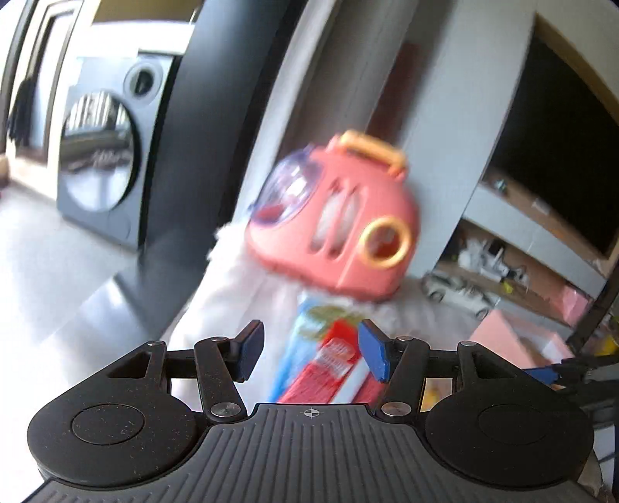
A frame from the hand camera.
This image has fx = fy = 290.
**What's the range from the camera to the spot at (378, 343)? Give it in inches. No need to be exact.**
4

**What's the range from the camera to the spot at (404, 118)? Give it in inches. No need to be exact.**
53

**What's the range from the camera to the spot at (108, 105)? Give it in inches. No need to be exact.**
33

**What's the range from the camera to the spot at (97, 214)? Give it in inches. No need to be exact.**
41

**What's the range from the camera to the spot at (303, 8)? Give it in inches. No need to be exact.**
28

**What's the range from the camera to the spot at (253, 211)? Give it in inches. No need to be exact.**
14

